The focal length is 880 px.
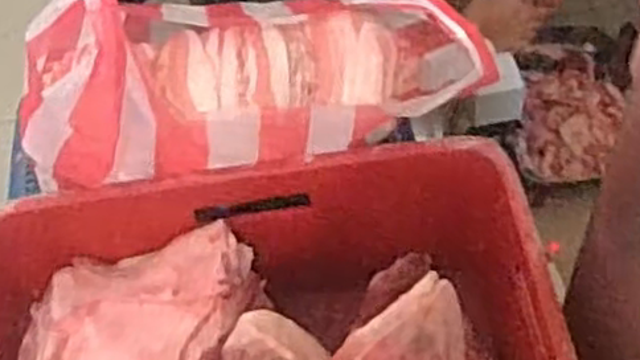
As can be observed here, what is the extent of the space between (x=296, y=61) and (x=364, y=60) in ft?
0.240

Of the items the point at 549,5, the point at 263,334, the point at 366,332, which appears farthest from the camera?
the point at 549,5

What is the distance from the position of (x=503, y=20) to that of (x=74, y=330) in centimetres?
79.4

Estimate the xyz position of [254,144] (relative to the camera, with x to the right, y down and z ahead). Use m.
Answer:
(-0.061, -0.034, 0.845)

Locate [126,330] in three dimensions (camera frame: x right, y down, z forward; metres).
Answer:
(-0.181, 0.140, 0.869)

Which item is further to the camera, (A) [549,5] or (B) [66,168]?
(A) [549,5]

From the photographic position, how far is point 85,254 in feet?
3.072

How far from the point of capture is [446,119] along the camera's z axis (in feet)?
4.866

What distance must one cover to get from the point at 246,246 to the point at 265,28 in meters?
0.229

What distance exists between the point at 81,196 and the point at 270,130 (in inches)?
7.59

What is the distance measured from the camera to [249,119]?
833mm

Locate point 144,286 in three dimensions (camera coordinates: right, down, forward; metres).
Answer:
(-0.170, 0.102, 0.894)

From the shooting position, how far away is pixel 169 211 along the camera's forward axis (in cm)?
95.5

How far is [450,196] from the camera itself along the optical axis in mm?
905

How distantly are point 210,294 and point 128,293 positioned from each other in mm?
87

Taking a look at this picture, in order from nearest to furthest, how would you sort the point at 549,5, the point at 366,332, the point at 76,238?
the point at 366,332 < the point at 76,238 < the point at 549,5

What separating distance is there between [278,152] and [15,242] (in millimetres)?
259

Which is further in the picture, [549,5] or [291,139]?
[549,5]

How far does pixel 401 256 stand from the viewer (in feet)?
3.122

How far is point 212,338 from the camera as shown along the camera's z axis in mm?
844

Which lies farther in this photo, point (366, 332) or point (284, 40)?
point (284, 40)

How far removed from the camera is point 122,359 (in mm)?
855

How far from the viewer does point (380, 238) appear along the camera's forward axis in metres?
0.940
